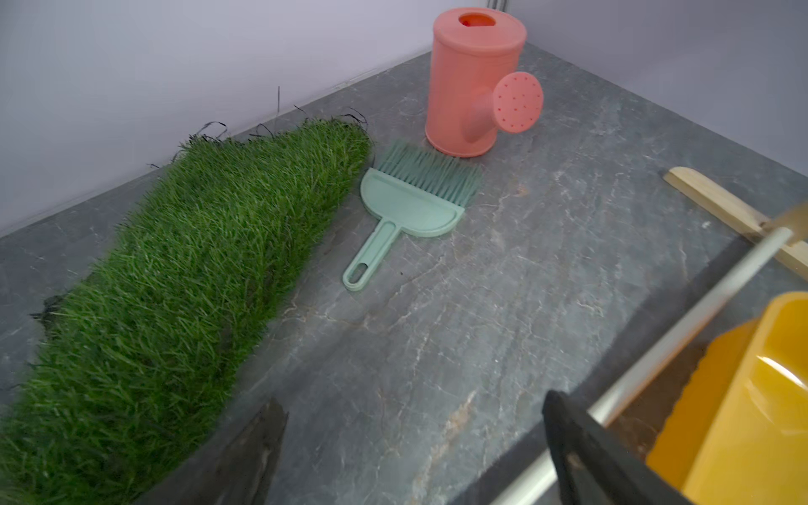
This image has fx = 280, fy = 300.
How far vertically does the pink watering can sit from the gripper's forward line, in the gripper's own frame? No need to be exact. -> Up by 10 centimeters.
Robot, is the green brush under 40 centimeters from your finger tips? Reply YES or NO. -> YES.
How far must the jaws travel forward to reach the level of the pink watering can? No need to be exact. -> 26 centimeters.
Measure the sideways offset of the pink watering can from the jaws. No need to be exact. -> Right by 7 centimeters.
